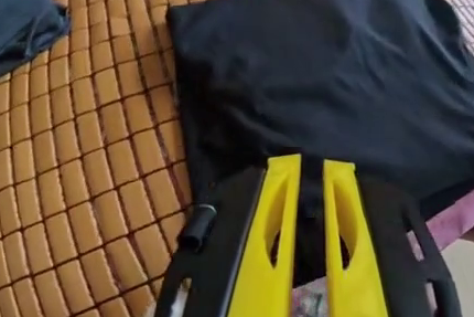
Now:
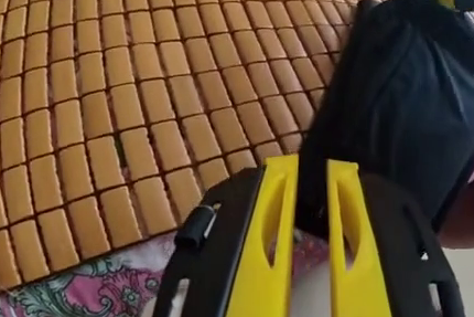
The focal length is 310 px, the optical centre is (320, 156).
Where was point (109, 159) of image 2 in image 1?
hidden
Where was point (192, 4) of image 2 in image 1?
hidden
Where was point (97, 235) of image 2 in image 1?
hidden
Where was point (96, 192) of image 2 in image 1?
hidden
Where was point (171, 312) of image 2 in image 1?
on the gripper
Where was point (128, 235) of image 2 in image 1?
hidden
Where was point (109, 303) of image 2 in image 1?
out of view
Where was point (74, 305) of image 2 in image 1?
out of view
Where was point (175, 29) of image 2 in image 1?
hidden
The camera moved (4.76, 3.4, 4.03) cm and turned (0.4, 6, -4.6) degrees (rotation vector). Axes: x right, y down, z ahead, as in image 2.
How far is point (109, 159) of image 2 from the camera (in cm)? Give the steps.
Same point in image 1: hidden, so can't triangulate
Depth ≈ 17.0 cm
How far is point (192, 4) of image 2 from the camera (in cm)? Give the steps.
Same point in image 1: hidden, so can't triangulate
Depth ≈ 24.2 cm
